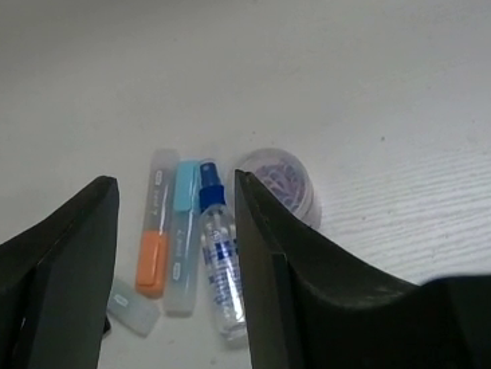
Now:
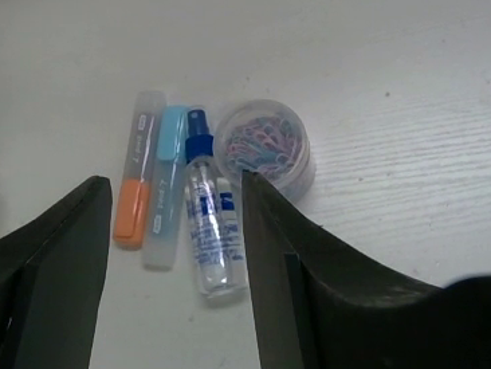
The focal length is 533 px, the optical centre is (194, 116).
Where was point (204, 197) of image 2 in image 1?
[219, 243]
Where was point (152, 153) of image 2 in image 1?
[169, 206]
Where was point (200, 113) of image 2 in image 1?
[211, 165]
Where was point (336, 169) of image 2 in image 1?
[340, 210]
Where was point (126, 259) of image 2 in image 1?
[149, 307]
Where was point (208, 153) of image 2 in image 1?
[221, 202]
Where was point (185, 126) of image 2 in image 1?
[198, 179]
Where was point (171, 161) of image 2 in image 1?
[186, 212]
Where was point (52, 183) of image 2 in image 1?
hidden
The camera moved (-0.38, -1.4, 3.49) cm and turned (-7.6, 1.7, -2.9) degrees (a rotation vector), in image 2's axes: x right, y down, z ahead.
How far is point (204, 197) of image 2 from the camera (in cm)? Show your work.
In image 1: (219, 243)
Lens distortion: small
Without the rotation = (219, 243) rotated by (7.6, -1.7, 2.9) degrees = (198, 171)
Parallax in y = 171 - 197 = -26 px
Pixels from centre = 171 - 116 = 55 px
Depth = (focal length · move down - pixels from centre · move ahead) / parallax = (533 · (-1.4) - 55 · 3.49) / (-26) = (-746.2 - 191.95) / (-26) = -938.15 / (-26) = 36.1 cm
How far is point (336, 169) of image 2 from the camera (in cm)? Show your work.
In image 1: (340, 210)
Lens distortion: small
Without the rotation = (340, 210) rotated by (7.6, -1.7, 2.9) degrees = (318, 145)
Parallax in y = 145 - 169 = -24 px
Pixels from centre = 145 - 116 = 29 px
Depth = (focal length · move down - pixels from centre · move ahead) / parallax = (533 · (-1.4) - 29 · 3.49) / (-24) = (-746.2 - 101.21) / (-24) = -847.41 / (-24) = 35.3 cm
